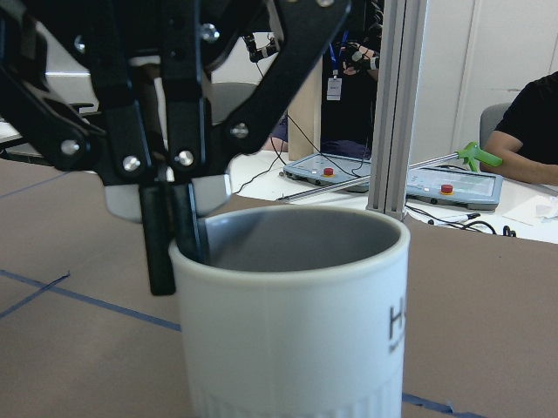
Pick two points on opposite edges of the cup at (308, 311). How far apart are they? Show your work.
Real size ≈ 7.4 cm
Opposite edges: (180, 311), (404, 311)
Apparent size = 404 - 180 = 224 px
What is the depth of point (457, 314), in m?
0.495
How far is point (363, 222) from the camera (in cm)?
17.2
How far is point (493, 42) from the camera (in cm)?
214.6
